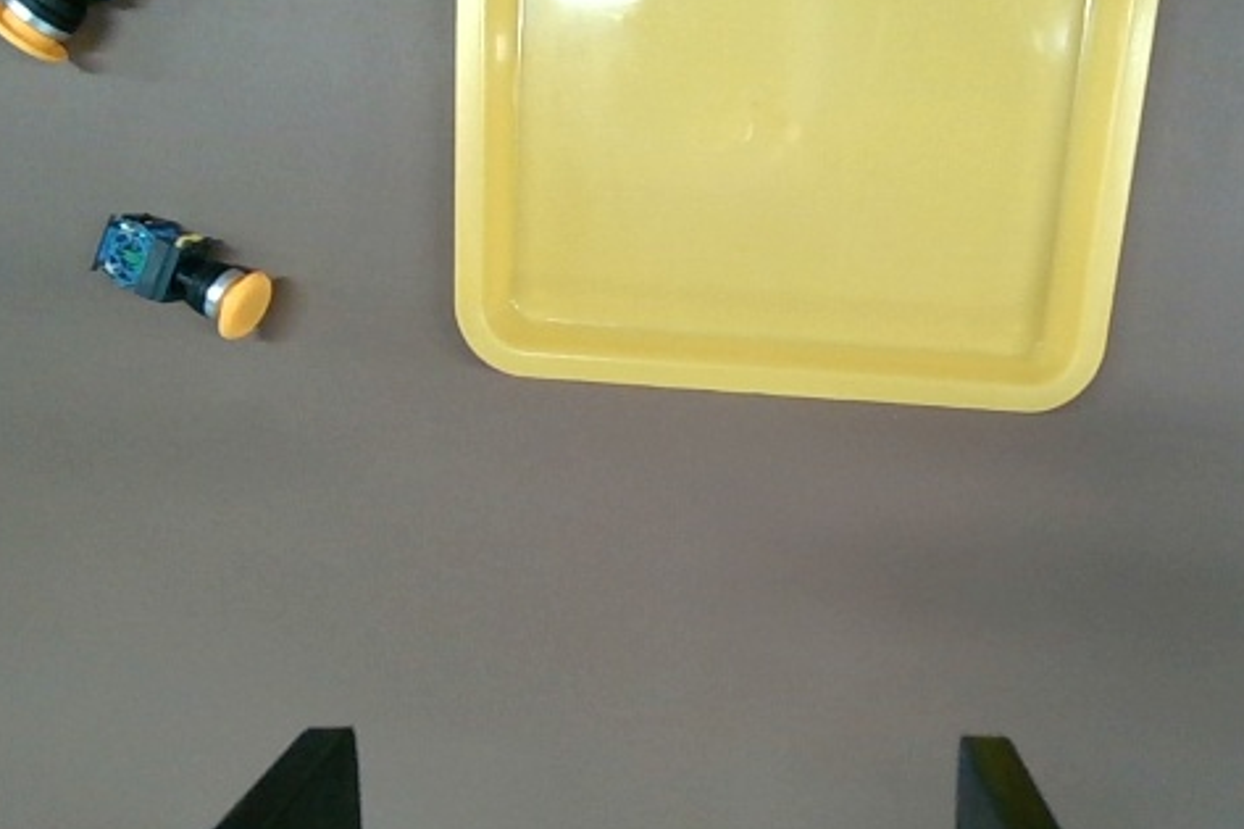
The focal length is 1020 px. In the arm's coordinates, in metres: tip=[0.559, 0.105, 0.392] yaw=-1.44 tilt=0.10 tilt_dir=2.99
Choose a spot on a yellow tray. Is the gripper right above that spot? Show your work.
Yellow tray: at (800, 96)
Spot straight below the gripper: (727, 343)
Offset right in the image ≈ 0.039 m
Offset up in the image ≈ 0.128 m
Image right, in the arm's axes = (cos(yaw), sin(yaw)) = (cos(-1.44), sin(-1.44)) = (0.130, -0.991)
Image up, in the arm's axes = (-sin(yaw), cos(yaw)) = (0.991, 0.130)
Move = offset right × image right + offset up × image up = 0.039 × (0.130, -0.991) + 0.128 × (0.991, 0.130) = (0.132, -0.022) m
Goal = tip + move = (0.559, 0.105) + (0.132, -0.022) = (0.691, 0.083) m
Distance to move = √(0.132² + (-0.022)²) = 0.134 m
Lined up (within 0.02 m)? 0.134 ≥ 0.02, so no
